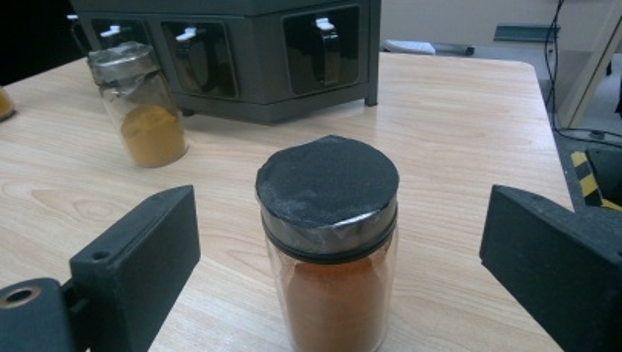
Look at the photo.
delta depth the dark grey angular rack near (239, 46) vs the point at (567, 300)?
A. 82.8 centimetres
B. 25.7 centimetres
C. 148.8 centimetres
D. 46.1 centimetres
Answer: B.
Which object lies further away from the lens, the point at (569, 98) or the silver-lidded jar near (143, 104)?
A. the point at (569, 98)
B. the silver-lidded jar near (143, 104)
Answer: A.
the depth at the point at (155, 245)?
A. 4.3 centimetres
B. 2.7 centimetres
C. 7.1 centimetres
Answer: C.
Taking depth into account, what's the distance between the dark grey angular rack near (239, 46) and the silver-lidded jar near (143, 104)?
A. 22.7 centimetres
B. 10.6 centimetres
C. 5.0 centimetres
D. 48.2 centimetres
Answer: B.
The point at (452, 166) from the point at (155, 245), distance?
A. 5.9 centimetres
B. 12.8 centimetres
C. 27.6 centimetres
D. 59.8 centimetres
Answer: C.
Where along the depth axis is the point at (452, 166), counting from the camera?
A. 20.1 centimetres
B. 29.6 centimetres
Answer: B.
Which has the larger depth value, the point at (213, 84) or the point at (400, 34)?
A. the point at (213, 84)
B. the point at (400, 34)
Answer: B.
